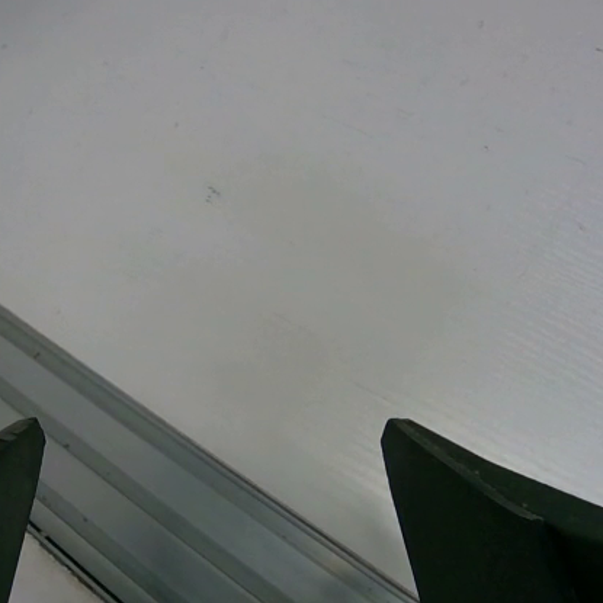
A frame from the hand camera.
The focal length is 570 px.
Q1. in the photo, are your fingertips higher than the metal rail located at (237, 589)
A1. yes

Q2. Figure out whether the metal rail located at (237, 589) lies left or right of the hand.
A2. right

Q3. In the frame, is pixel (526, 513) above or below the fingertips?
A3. below

